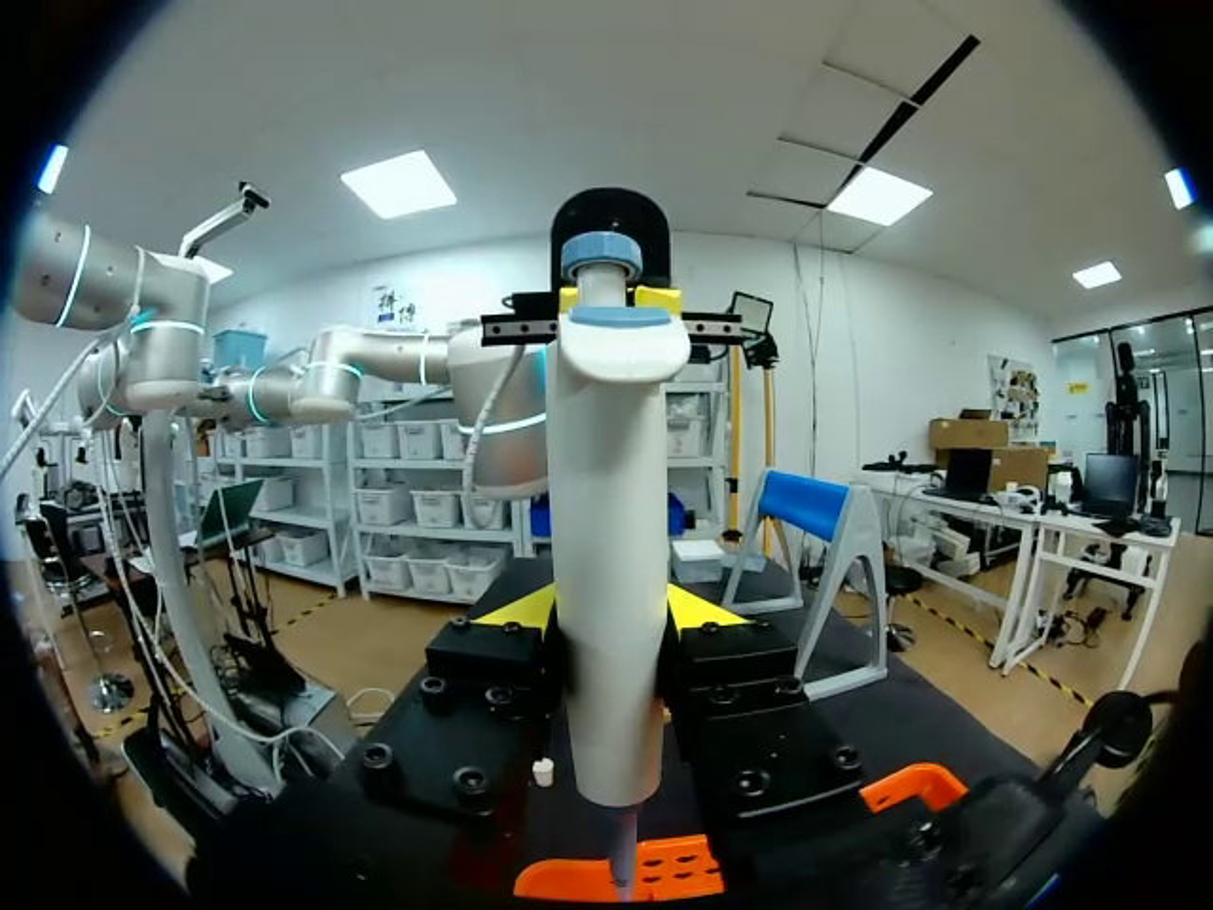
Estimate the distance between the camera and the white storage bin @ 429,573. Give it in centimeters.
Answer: Depth: 216.3 centimeters.
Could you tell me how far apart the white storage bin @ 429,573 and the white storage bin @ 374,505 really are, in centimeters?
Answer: Straight line: 56.0 centimeters.
